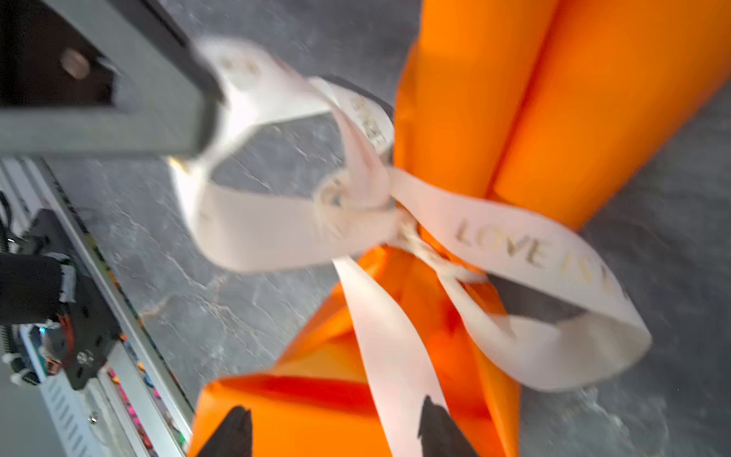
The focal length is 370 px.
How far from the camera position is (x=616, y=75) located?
0.13 metres

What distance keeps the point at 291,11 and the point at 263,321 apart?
0.24 m

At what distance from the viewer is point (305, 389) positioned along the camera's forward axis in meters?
0.16

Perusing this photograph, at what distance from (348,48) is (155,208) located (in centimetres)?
22.2

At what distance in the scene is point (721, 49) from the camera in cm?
13.3

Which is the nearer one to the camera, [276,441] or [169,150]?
[169,150]

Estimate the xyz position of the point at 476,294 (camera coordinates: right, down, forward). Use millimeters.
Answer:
(46, 26, 162)

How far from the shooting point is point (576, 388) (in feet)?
0.64

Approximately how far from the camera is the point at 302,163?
0.28 metres

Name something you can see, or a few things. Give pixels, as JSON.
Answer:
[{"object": "knot", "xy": [407, 225]}]

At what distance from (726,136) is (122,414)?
445mm

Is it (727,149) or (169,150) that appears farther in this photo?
(727,149)

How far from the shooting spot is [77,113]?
7.3cm

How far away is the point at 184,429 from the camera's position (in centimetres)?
28.3

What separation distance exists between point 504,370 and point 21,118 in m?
0.17

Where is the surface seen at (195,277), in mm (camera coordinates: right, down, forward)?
(-142, 38, 300)

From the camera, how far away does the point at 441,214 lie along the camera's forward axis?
0.480 ft

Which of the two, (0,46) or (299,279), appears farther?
(299,279)
